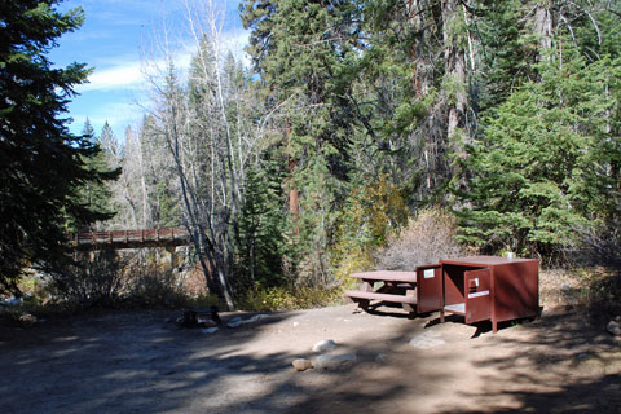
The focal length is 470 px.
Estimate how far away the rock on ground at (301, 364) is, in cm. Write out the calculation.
Edges: (292, 364), (312, 364)
Physical span ≈ 24.8 cm
Span in pixels = 312 − 292 = 20 px
Distance = focal length × physical span ÷ span in pixels = 470 × 24.8 ÷ 20 = 582.8 cm
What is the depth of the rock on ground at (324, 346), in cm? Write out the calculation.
Edges: (312, 348), (336, 343)
Physical span ≈ 33.7 cm
Span in pixels = √((336 − 312)² + (348 − 343)²) = 25 px
Distance = focal length × physical span ÷ span in pixels = 470 × 33.7 ÷ 25 = 633.6 cm
